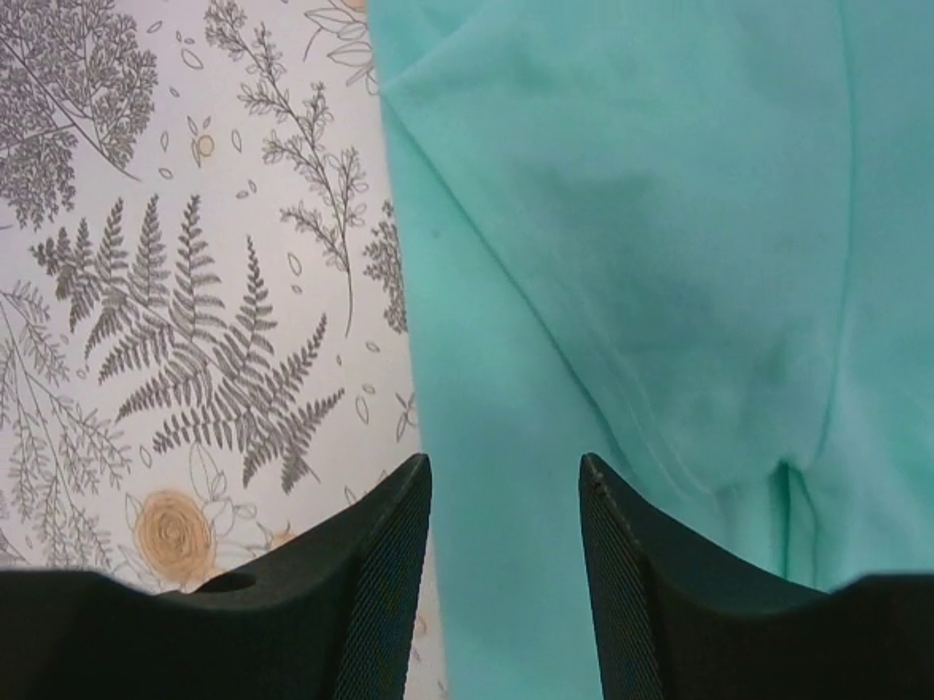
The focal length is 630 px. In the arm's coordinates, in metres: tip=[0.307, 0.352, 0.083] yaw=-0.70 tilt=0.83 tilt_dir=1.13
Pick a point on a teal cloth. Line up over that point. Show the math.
Teal cloth: pixel (667, 237)
Where the gripper would land: (554, 432)
Gap right in the image ≈ 0.036 m
Gap up in the image ≈ 0.062 m
Image right, in the arm's axes = (cos(yaw), sin(yaw)) = (cos(-0.70), sin(-0.70)) = (0.765, -0.644)
Image up, in the arm's axes = (-sin(yaw), cos(yaw)) = (0.644, 0.765)
Move = gap right * image right + gap up * image up = 0.036 * (0.765, -0.644) + 0.062 * (0.644, 0.765) = (0.067, 0.024) m
Goal = tip + move = (0.307, 0.352) + (0.067, 0.024) = (0.374, 0.376) m
Distance to move = sqrt(0.067^2 + 0.024^2) = 0.071 m
Lined up before moving (within 0.02 m)? 0.071 >= 0.02, so no
